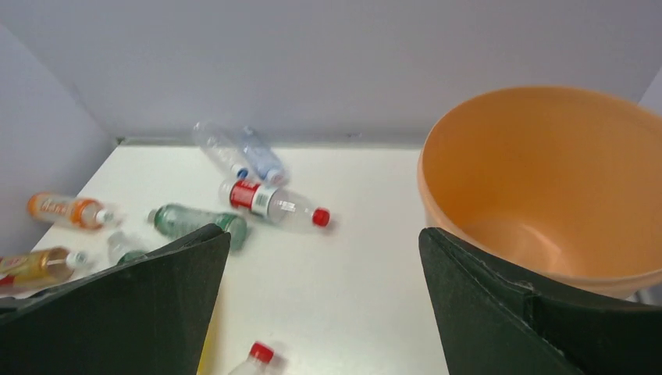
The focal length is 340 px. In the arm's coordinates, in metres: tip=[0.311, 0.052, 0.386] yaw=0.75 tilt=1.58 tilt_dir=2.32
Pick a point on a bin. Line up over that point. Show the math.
Bin: at (546, 180)
Going straight down, the gripper lands: below the picture
Offset right in the picture ≈ 0.247 m
Offset up in the picture ≈ 0.217 m
Picture right, in the arm's axes = (cos(yaw), sin(yaw)) = (cos(0.75), sin(0.75)) = (0.732, 0.682)
Picture up, in the arm's axes = (-sin(yaw), cos(yaw)) = (-0.682, 0.732)
Move = offset right × picture right + offset up × picture up = 0.247 × (0.732, 0.682) + 0.217 × (-0.682, 0.732) = (0.033, 0.327) m
Goal = tip + move = (0.311, 0.052) + (0.033, 0.327) = (0.344, 0.379) m
Distance to move = √(0.033² + 0.327²) = 0.329 m
Lined up before the move (within 0.02 m)? 0.329 ≥ 0.02, so no
